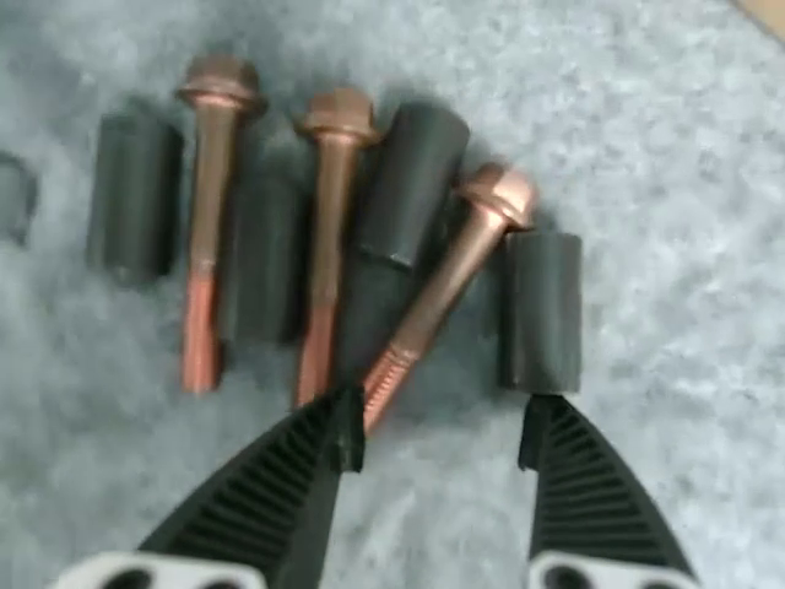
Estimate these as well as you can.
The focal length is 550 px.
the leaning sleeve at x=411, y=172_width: 16mm
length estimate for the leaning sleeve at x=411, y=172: 35mm
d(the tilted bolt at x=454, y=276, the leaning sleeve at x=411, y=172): 24mm
